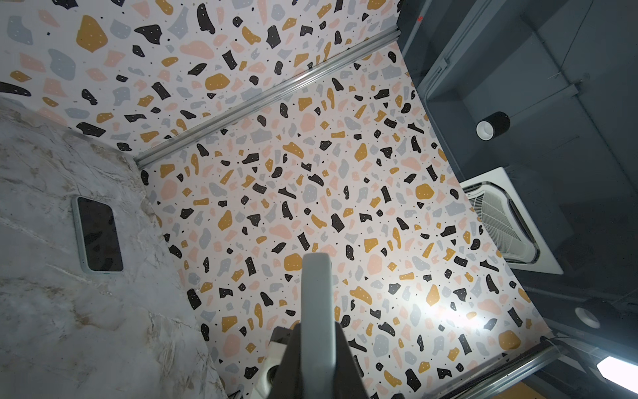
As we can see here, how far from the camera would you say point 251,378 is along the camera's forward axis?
672 mm

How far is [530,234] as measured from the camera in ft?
6.427

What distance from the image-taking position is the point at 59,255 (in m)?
0.366

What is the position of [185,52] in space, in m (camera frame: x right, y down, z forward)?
(-0.290, -0.332, 0.503)

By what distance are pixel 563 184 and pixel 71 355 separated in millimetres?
3377

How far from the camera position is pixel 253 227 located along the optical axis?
2.398 ft

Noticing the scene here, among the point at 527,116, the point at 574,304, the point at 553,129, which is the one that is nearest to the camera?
the point at 574,304

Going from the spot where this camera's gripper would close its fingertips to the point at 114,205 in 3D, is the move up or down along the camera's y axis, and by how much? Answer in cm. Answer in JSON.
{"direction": "up", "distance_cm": 6.3}

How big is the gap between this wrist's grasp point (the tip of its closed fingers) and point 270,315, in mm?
672

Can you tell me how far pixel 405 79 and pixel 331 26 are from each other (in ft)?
1.041

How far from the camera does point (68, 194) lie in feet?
1.405

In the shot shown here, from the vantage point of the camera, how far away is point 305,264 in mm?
79

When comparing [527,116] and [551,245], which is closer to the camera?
[551,245]

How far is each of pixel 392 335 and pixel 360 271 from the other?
0.210 meters

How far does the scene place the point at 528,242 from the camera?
2.008 m

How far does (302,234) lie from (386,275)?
1.006 ft

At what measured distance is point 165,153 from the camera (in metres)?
0.721

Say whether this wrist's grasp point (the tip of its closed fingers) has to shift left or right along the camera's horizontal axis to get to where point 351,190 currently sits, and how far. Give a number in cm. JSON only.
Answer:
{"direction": "right", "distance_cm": 12.7}

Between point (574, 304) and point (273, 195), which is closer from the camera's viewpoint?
point (273, 195)

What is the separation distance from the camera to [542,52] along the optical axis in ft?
6.482

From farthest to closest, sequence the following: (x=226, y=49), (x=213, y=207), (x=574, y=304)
(x=574, y=304) > (x=213, y=207) > (x=226, y=49)

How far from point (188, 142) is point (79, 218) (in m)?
0.383

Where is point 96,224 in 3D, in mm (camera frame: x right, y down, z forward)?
(-434, 24, 445)

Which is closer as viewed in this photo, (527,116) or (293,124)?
(293,124)

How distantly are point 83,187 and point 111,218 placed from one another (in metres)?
0.078

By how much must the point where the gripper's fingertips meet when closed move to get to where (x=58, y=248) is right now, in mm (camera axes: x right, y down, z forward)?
(-423, 7, 275)

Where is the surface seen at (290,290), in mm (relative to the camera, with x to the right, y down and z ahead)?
(-78, 238, 714)
